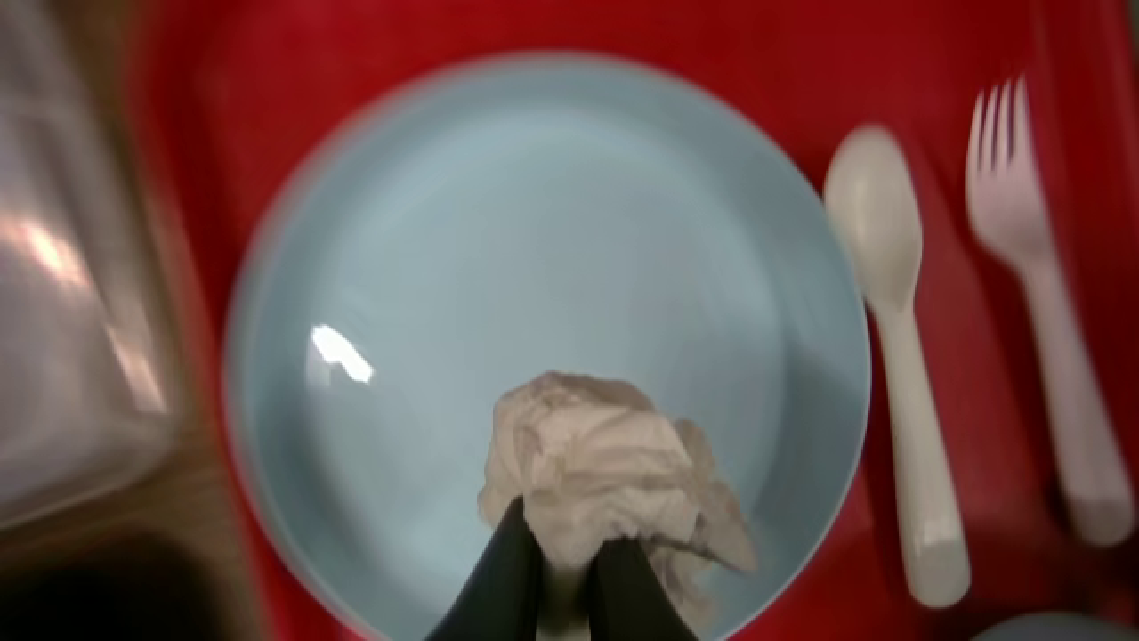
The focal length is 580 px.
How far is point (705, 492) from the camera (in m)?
0.102
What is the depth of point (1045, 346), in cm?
19.0
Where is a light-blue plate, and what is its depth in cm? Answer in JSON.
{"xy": [547, 219], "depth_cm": 18.2}
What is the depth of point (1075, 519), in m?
0.196
